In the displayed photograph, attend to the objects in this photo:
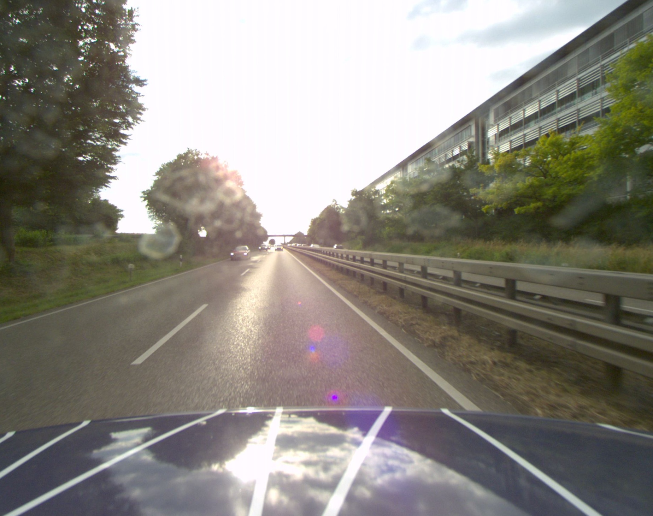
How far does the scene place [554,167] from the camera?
94.9 feet

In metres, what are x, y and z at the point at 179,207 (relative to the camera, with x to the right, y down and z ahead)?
(-14.47, -4.85, 29.31)

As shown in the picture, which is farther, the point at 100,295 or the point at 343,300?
the point at 100,295

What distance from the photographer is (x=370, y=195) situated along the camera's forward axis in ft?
197

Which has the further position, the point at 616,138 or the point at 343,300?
the point at 616,138

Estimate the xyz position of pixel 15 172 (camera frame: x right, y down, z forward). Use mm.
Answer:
(-10171, -2792, 8988)

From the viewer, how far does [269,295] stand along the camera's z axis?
10075mm

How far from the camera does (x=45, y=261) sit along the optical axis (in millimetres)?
13079

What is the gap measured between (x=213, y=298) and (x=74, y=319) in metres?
3.62

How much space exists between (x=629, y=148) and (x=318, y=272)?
57.7 feet

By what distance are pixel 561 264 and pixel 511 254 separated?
13.6 feet

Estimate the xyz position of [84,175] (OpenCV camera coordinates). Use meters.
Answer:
(-9.85, -3.35, 11.60)

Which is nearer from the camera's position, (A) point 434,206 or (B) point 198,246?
(B) point 198,246

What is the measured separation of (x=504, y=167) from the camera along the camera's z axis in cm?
3021

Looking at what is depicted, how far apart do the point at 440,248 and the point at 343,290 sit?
27.1 meters

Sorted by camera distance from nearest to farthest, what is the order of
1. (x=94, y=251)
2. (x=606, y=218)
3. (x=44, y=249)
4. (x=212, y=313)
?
(x=212, y=313) → (x=44, y=249) → (x=94, y=251) → (x=606, y=218)

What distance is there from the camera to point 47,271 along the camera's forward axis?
41.0 feet

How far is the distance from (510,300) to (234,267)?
16587 millimetres

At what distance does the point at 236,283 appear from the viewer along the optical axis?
13.2 meters

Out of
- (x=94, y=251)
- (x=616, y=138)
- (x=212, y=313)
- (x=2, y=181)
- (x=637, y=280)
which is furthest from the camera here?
(x=616, y=138)

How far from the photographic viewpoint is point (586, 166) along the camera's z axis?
2167 centimetres

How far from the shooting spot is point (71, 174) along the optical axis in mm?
11456

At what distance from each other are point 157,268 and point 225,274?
883 cm
